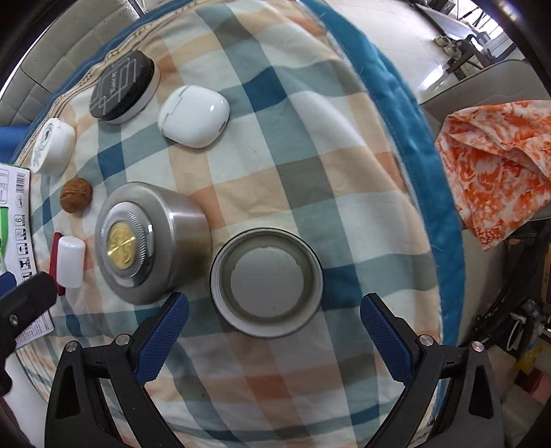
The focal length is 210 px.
The black round tin at (121,86) closer than point (145,376)?
a) No
b) Yes
a
Point (201,285) closer than point (134,296)?
a) No
b) Yes
a
Please report the distance between the lens and the white earbud case at (193,116).
a) 54 cm
b) 6 cm
c) 12 cm
d) 26 cm
c
Give me the range from the camera to the round silver lid at (267,282).
a) 13 cm
b) 7 cm
a
